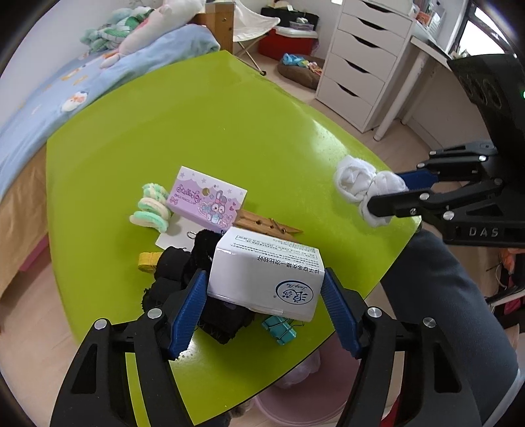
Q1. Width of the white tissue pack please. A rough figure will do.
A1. 6 centimeters.

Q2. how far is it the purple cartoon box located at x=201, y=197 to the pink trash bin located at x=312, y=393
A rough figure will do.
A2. 47 centimeters.

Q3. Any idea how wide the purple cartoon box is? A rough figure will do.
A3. 4 centimeters.

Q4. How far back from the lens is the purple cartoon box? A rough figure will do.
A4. 15 centimeters.

